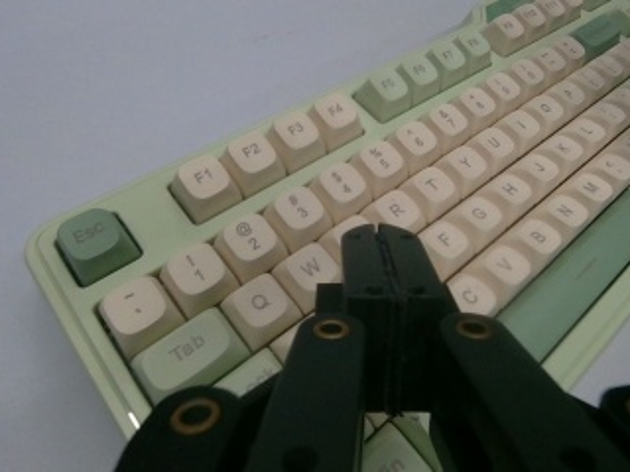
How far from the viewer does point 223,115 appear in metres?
0.21

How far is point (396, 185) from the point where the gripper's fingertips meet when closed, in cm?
5.4

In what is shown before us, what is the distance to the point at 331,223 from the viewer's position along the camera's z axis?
0.476 ft

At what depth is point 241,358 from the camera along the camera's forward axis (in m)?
0.12

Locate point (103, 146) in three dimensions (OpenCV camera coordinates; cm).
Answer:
(-9.7, -4.1, 19.7)

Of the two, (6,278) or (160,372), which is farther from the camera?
(6,278)

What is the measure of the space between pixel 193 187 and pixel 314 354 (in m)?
0.09

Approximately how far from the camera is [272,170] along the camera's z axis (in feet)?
0.49

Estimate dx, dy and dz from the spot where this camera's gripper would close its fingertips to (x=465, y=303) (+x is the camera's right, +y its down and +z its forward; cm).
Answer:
(3.2, 1.4, 1.8)

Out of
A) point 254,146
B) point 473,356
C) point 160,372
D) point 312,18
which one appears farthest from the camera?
point 312,18

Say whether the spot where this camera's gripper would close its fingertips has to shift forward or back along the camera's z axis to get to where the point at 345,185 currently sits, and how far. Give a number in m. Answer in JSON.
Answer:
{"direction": "forward", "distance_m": 0.035}

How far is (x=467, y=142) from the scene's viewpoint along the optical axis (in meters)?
0.17

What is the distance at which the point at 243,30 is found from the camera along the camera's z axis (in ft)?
0.84

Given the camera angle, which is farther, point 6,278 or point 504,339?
point 6,278

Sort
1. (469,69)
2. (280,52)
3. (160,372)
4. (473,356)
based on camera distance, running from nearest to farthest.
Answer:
(473,356)
(160,372)
(469,69)
(280,52)

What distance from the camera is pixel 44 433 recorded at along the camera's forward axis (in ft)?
0.43

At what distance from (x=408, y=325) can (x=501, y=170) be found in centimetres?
11.8

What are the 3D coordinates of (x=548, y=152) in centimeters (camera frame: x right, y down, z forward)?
(9.5, -3.4, 17.0)

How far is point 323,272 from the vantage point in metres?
0.13

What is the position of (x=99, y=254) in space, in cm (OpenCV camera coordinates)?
(-6.2, 0.5, 12.4)

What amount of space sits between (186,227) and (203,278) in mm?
24

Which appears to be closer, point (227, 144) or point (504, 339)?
point (504, 339)

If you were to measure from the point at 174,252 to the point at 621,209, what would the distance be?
0.16m

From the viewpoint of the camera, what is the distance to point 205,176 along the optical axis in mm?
141

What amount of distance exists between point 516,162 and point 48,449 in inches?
7.55

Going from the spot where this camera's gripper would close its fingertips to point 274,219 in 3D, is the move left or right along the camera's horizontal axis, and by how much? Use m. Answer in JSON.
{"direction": "left", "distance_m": 0.027}

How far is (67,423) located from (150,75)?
0.17 m
